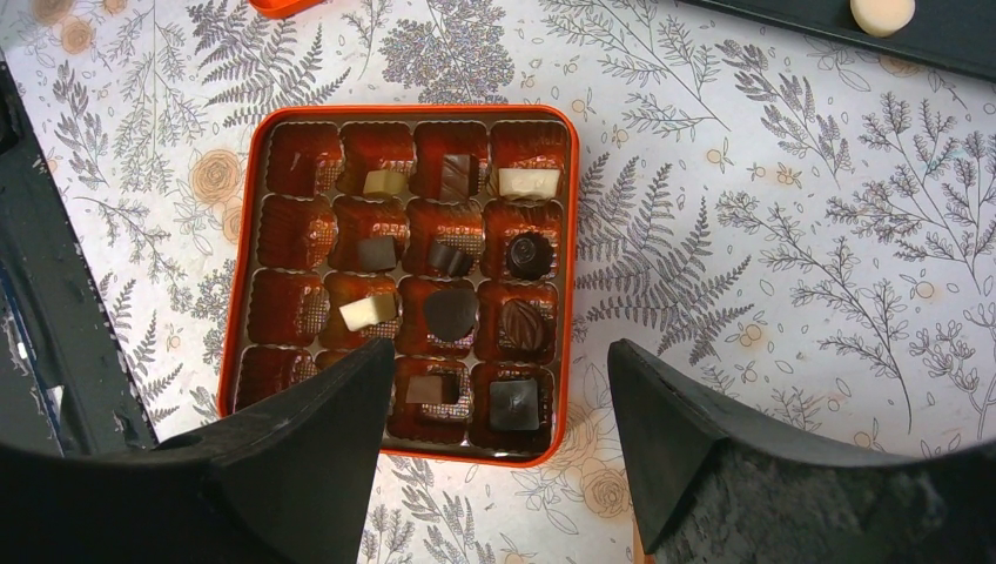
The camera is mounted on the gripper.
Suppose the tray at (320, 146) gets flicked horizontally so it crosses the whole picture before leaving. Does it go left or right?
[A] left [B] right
B
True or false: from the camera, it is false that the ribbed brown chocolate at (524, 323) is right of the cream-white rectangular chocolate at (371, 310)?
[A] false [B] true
A
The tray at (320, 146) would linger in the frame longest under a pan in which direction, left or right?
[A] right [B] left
B
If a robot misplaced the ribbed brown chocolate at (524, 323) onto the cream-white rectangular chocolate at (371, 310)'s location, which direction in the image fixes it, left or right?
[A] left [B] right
B
